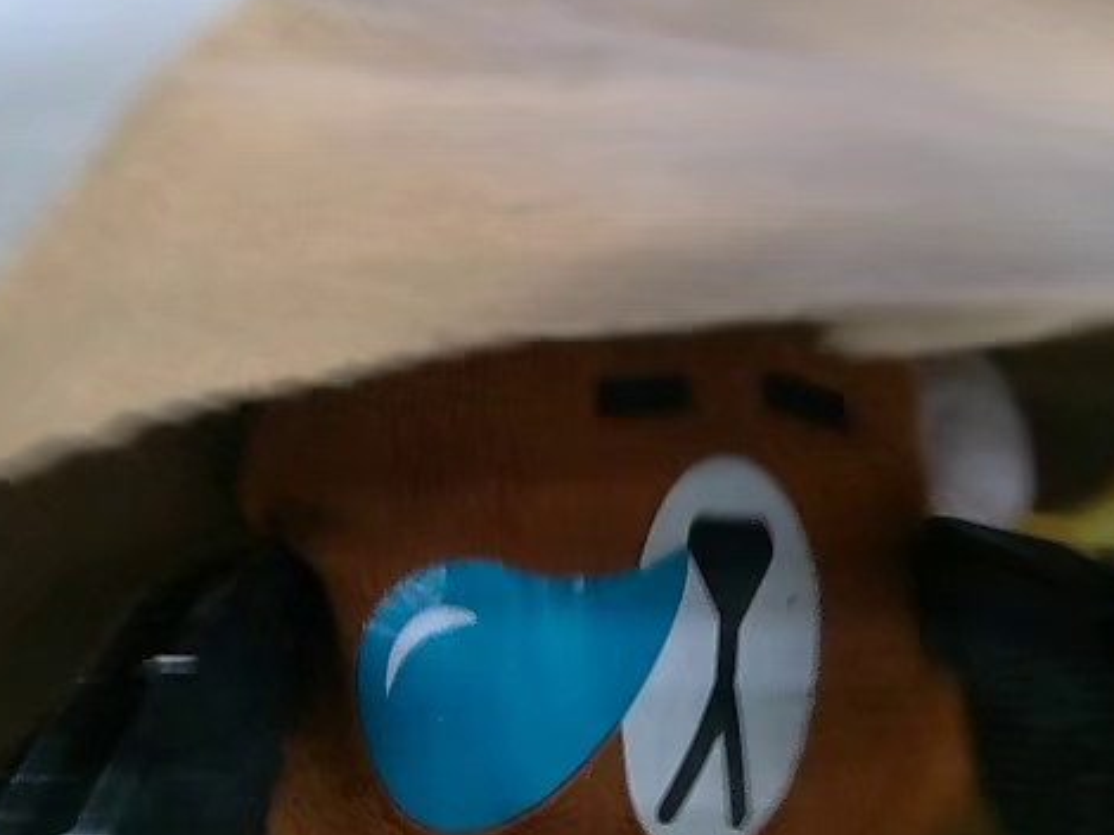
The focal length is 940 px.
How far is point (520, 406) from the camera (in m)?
0.09
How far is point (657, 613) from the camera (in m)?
0.09
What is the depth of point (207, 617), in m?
0.08
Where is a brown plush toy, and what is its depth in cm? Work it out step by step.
Position in the image: (638, 705)
Opposite edges: (338, 672), (914, 616)
Size in the image = sqrt((914 - 338)^2 + (672 - 616)^2) = 579 px
True size ≈ 5.9 cm
Distance from the camera = focal length * true size / size in the image = 940 * 5.9 / 579 = 9.6 cm
